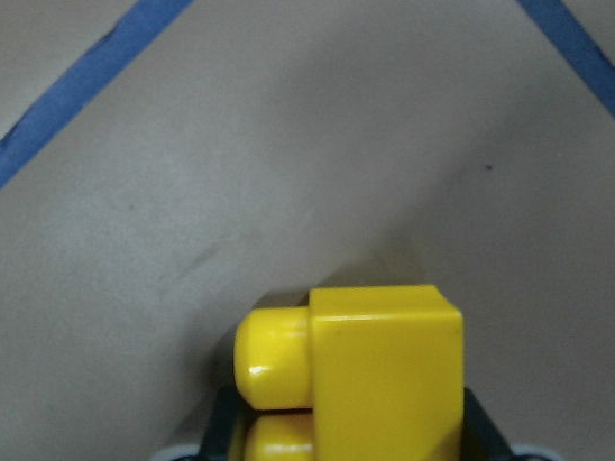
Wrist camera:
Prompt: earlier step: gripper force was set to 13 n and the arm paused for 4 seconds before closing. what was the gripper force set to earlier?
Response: the gripper force was set to 13 n.

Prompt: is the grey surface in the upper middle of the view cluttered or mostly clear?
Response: mostly clear

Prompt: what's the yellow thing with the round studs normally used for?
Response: it's normally used for building things by snapping it together with other pieces.

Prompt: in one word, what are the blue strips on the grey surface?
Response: tape

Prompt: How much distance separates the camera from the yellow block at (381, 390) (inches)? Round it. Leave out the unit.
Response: 5

